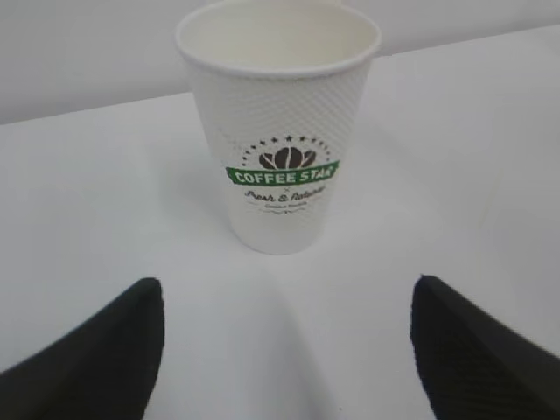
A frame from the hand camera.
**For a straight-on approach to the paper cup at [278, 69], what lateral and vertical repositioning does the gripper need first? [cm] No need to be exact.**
0 left, 6 up

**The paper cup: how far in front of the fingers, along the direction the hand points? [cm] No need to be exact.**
7

